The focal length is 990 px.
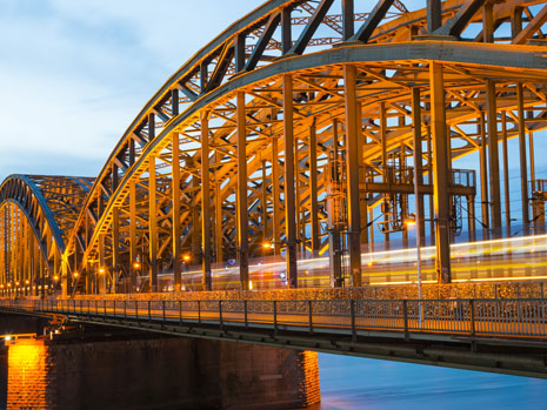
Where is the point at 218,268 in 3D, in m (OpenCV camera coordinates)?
(-3.15, 3.65, 57.67)

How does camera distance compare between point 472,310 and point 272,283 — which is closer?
point 472,310

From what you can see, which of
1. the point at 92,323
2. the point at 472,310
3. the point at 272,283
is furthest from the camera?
the point at 92,323

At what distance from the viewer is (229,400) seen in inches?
2171

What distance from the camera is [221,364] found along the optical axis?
181 feet

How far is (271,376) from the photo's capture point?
2234 inches

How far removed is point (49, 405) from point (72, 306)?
7425 millimetres

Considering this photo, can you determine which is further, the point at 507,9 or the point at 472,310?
the point at 507,9

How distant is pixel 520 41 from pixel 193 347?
27495mm

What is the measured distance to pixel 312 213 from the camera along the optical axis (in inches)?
2187

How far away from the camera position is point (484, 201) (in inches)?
1617

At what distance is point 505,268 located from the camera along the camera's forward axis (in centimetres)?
3234

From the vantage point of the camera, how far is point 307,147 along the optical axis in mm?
68406

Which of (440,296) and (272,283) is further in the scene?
(272,283)

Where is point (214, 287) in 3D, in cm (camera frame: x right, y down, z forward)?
(-318, 449, 5477)

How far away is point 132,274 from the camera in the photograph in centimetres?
7617

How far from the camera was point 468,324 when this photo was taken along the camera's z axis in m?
20.2

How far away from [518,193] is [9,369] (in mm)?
42013

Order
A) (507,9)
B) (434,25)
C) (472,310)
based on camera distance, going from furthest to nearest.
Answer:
1. (507,9)
2. (434,25)
3. (472,310)

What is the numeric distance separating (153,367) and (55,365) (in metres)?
5.21

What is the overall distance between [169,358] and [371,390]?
1901cm

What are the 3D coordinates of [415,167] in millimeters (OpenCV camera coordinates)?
(5503, -1454, 38017)

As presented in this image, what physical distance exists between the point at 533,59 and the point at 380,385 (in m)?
48.4
